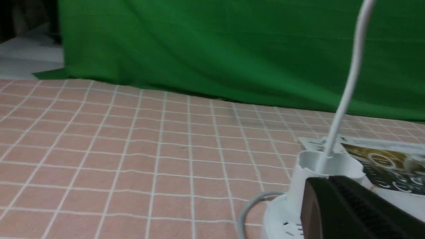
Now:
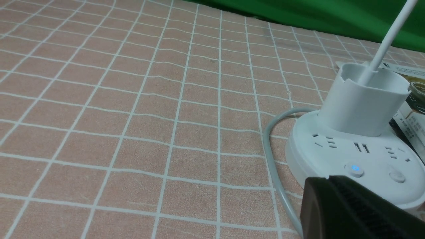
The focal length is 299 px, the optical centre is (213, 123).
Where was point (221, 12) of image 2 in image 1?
[188, 97]
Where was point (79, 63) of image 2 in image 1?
[51, 164]
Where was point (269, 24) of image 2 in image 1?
[233, 105]
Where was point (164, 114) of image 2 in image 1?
[137, 212]
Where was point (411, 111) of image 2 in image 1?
[372, 186]
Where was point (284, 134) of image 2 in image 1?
[258, 221]
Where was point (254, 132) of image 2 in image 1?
[228, 222]
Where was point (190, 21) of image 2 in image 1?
[159, 108]
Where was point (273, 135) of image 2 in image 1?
[246, 223]
